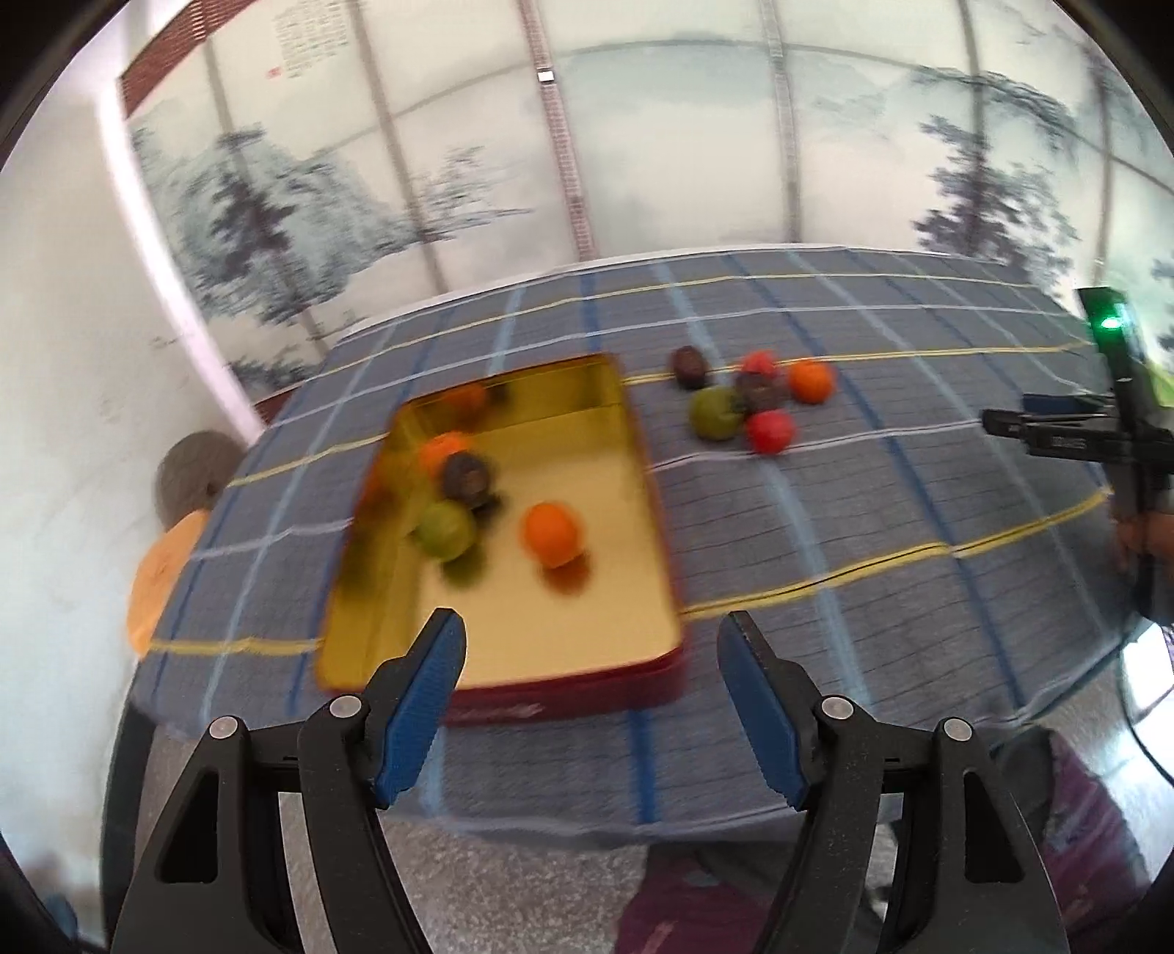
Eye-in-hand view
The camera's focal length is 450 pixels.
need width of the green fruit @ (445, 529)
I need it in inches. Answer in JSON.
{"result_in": 1.5}
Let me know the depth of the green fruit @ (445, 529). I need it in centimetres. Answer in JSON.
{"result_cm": 25.3}
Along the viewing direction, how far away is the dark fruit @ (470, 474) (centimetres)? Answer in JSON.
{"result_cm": 28.4}
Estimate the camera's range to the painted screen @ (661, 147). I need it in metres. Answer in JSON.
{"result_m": 0.732}
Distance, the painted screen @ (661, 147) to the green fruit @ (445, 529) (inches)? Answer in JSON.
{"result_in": 36.3}
